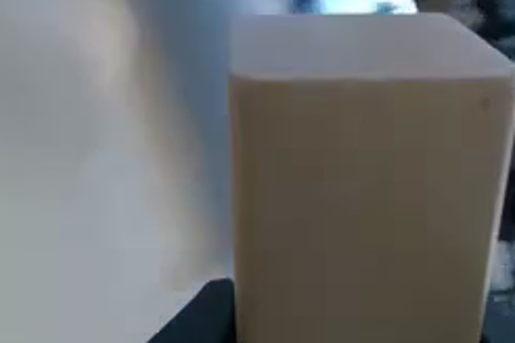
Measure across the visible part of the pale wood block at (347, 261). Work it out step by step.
Real size ≈ 2.9 cm
Opposite edges: (235, 263), (488, 259)
Size in the image = √((488 − 235)² + (263 − 259)²) = 253 px
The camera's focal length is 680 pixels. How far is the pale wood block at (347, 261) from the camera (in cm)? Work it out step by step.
Distance from the camera = focal length × real size ÷ size in the image = 680 × 2.9 ÷ 253 = 7.8 cm
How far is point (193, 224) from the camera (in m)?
0.247
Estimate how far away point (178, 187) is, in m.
0.243
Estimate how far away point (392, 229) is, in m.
0.075
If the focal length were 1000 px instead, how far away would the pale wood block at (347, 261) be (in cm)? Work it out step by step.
Distance from the camera = focal length × real size ÷ size in the image = 1000 × 2.9 ÷ 253 = 11.5 cm
